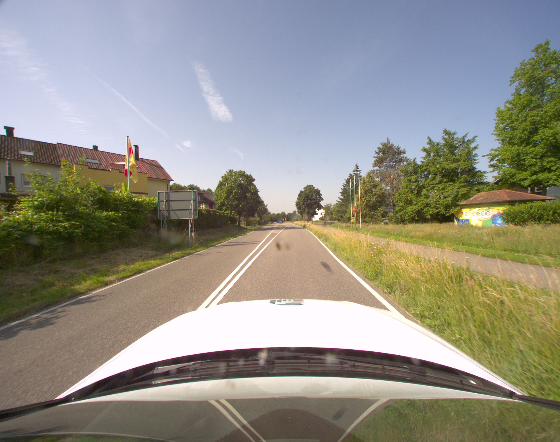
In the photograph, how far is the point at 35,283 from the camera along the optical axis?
5453 millimetres

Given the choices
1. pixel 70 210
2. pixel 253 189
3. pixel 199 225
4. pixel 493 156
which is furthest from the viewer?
pixel 253 189

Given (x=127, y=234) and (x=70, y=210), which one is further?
(x=127, y=234)

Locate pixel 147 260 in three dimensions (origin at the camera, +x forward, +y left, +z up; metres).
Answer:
(8.80, 5.71, -1.70)

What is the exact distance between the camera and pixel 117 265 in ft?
25.7

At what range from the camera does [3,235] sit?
19.4 ft

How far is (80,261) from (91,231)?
69.5 inches

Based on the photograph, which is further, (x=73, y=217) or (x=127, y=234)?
(x=127, y=234)

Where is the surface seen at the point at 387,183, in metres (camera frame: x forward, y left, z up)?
(39.03, -19.29, 6.69)

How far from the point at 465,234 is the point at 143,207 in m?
17.9

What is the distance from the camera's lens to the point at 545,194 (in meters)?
21.2

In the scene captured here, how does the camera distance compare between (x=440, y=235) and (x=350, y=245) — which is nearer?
(x=350, y=245)

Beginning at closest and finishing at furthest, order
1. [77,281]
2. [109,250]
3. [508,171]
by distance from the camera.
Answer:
[77,281], [109,250], [508,171]

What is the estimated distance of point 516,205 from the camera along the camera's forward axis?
52.3 feet

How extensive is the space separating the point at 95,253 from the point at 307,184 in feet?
159

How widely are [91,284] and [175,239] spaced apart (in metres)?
7.58

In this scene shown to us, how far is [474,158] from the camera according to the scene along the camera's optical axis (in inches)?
949

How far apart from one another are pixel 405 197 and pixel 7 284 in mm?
31477

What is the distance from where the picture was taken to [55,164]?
876 inches

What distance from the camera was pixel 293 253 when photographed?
9.76 m

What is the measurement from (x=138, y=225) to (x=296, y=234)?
14.8m

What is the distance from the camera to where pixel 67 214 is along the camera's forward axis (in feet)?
27.3

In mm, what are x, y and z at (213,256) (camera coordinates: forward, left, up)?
(9650, 3252, -1669)
